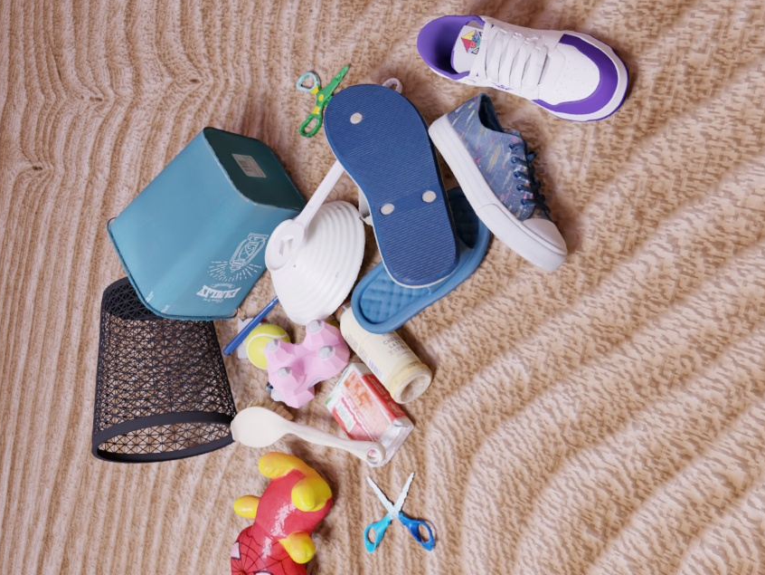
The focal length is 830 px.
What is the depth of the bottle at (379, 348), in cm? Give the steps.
Edge pixels: (344, 304), (421, 395)
Physical size parallel to the image plane: about 14.8 cm
Size in the image = sqrt((421 - 344)^2 + (395 - 304)^2) = 119 px
Distance from the camera = focal length * physical size / size in the image = 830 * 14.8 / 119 = 103.2 cm
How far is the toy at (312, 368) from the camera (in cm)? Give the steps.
Edge pixels: (268, 383), (348, 345)
Physical size parallel to the image plane: about 11.6 cm
Size in the image = sqrt((348 - 268)^2 + (383 - 345)^2) = 89 px
Distance from the camera = focal length * physical size / size in the image = 830 * 11.6 / 89 = 108.2 cm
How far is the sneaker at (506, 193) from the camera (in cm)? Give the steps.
Edge pixels: (459, 106), (557, 269)
Physical size parallel to the image plane: about 20.6 cm
Size in the image = sqrt((557 - 459)^2 + (269 - 106)^2) = 190 px
Distance from the camera = focal length * physical size / size in the image = 830 * 20.6 / 190 = 90.0 cm
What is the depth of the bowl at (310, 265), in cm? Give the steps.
Edge pixels: (323, 203), (322, 319)
Physical size parallel to the image plane: about 15.3 cm
Size in the image = sqrt((323 - 322)^2 + (319 - 203)^2) = 116 px
Distance from the camera = focal length * physical size / size in the image = 830 * 15.3 / 116 = 109.5 cm
